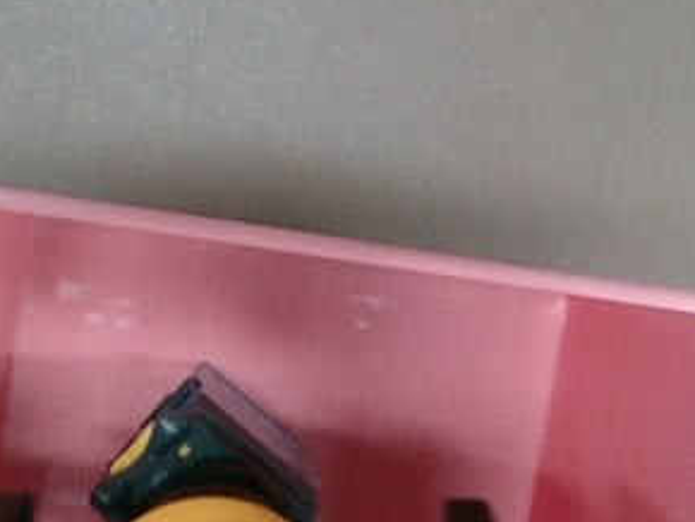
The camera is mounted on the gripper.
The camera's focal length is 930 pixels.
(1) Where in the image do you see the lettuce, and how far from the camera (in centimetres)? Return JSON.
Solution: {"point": null, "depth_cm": null}
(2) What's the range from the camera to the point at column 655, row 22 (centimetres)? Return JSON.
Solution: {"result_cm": 21.8}
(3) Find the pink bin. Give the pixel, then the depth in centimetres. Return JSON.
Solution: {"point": [653, 441], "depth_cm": 18.7}
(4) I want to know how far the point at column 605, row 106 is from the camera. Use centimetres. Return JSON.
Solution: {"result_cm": 21.9}
